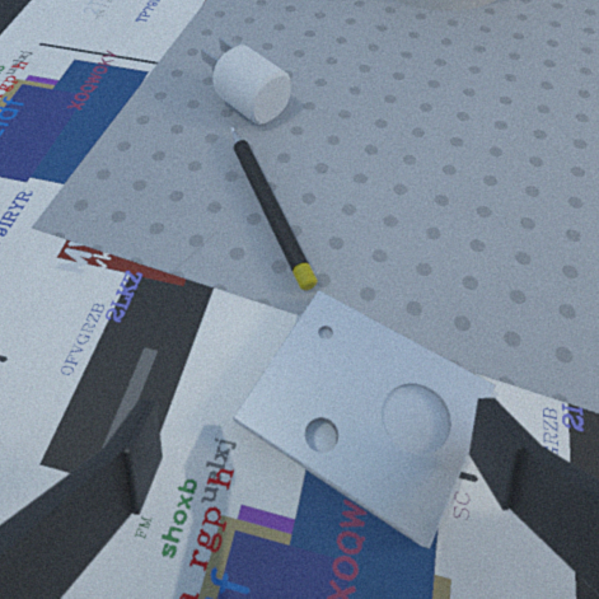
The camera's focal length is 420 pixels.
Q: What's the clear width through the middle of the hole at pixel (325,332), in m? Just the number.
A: 0.006
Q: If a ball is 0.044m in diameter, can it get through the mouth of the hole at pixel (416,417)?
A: No.
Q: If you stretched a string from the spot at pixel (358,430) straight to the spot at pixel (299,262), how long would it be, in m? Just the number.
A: 0.072
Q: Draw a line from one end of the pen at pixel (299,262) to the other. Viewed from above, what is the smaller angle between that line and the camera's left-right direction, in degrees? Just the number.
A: 67
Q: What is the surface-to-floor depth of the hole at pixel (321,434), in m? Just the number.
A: 0.009
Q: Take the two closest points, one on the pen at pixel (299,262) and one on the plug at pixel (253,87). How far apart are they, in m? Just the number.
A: 0.009
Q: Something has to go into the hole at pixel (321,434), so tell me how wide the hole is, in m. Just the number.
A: 0.012
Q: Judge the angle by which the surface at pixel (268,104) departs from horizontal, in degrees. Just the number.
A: 90
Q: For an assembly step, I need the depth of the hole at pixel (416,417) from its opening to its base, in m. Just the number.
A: 0.003
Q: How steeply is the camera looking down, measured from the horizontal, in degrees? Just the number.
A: 64
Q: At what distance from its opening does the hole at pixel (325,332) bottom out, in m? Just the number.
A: 0.004
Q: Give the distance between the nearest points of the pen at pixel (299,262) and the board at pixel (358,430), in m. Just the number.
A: 0.005
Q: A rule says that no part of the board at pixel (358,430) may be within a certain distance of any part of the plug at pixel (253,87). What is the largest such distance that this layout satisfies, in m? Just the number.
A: 0.103
